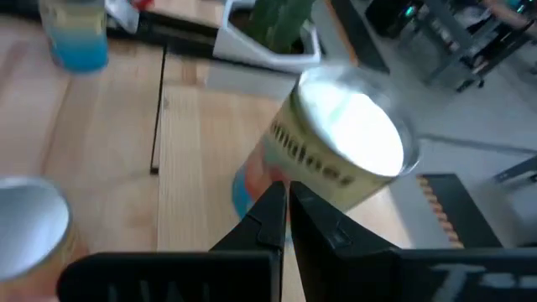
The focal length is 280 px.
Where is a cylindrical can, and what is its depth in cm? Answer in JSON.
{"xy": [338, 145], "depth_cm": 11.4}
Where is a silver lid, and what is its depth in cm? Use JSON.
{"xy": [361, 122], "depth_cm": 13.0}
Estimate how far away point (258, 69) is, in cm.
32.7
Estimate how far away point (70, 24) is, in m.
0.309
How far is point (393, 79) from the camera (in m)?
2.506
